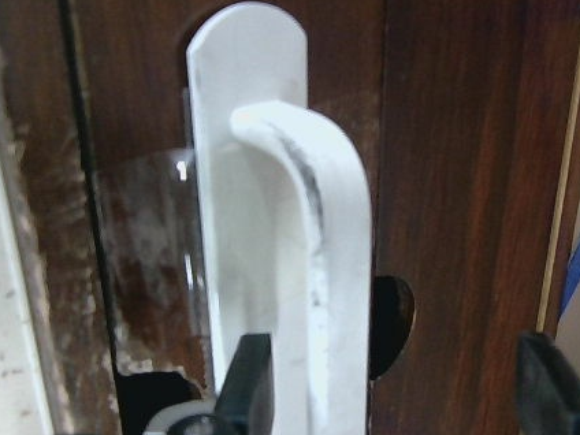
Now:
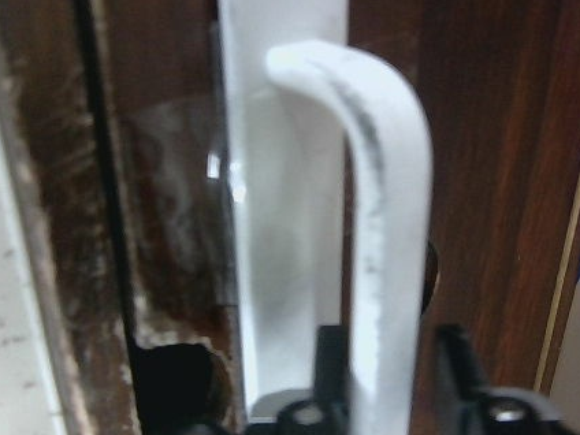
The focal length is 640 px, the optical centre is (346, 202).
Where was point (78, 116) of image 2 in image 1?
[73, 174]
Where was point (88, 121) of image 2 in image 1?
[81, 177]
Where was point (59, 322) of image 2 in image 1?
[53, 355]
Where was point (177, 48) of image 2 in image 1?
[158, 113]
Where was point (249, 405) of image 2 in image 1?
hidden
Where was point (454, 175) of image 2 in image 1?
[426, 219]
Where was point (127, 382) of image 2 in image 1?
[115, 411]
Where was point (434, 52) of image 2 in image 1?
[399, 108]
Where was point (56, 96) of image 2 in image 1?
[52, 157]
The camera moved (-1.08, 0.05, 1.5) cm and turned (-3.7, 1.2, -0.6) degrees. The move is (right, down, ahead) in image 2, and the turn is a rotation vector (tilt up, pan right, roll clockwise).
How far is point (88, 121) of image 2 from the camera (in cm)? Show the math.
In image 1: (81, 177)
Lens distortion: small
Without the rotation = (81, 177) rotated by (3.7, -1.2, 0.6) degrees = (64, 132)
Parallax in x = 64 - 88 = -24 px
Pixels from centre = 64 - 346 = -282 px
Depth = (focal length * move right - pixels from centre * move ahead) / parallax = (640 * (-1.08) - (-282) * 1.5) / (-24) = (-691.2 - (-423)) / (-24) = -268.2 / (-24) = 11.2 cm
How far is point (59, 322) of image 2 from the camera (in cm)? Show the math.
In image 1: (53, 355)
Lens distortion: small
Without the rotation = (53, 355) rotated by (3.7, -1.2, 0.6) degrees = (39, 310)
Parallax in x = 39 - 59 = -20 px
Pixels from centre = 39 - 346 = -307 px
Depth = (focal length * move right - pixels from centre * move ahead) / parallax = (640 * (-1.08) - (-307) * 1.5) / (-20) = (-691.2 - (-460.5)) / (-20) = -230.7 / (-20) = 11.5 cm
